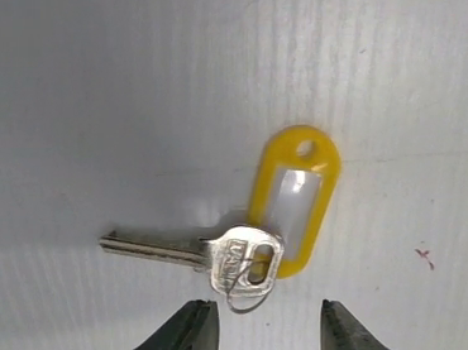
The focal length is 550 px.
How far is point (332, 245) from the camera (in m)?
0.177
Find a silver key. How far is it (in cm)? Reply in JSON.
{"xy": [240, 257], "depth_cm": 17.1}
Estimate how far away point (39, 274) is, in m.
0.162
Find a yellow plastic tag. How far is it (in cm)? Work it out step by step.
Location: (300, 156)
Edge pixels: (254, 187), (325, 212)
Size in pixels = √((325 - 254)² + (212 - 187)²) = 75 px
Real size ≈ 2.3 cm
Depth = focal length × real size / size in pixels = 550 × 2.3 / 75 = 16.9 cm
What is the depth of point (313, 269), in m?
0.181
